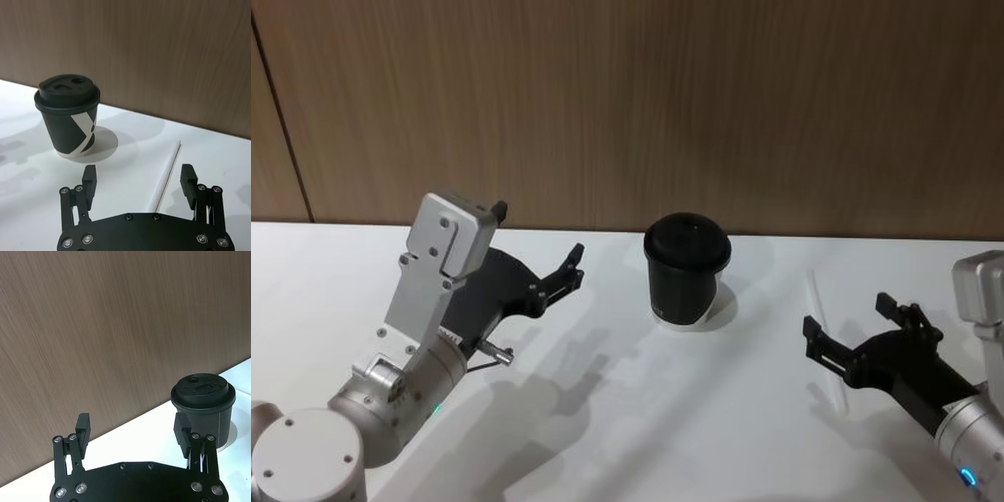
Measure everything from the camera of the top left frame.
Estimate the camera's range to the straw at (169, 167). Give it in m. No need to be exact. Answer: 0.31 metres
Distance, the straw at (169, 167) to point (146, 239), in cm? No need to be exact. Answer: 22 centimetres
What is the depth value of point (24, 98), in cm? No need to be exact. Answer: 47 centimetres
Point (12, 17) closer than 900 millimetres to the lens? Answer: Yes
